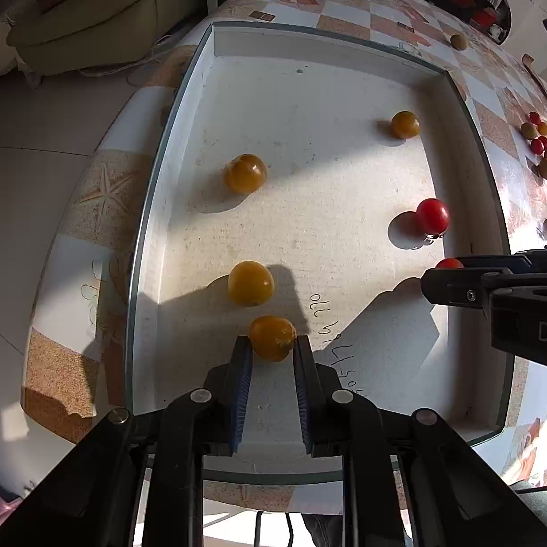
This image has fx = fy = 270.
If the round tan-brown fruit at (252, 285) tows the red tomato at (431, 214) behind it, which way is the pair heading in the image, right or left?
Left.
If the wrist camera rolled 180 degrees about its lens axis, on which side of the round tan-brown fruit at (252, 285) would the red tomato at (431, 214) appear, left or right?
Left.
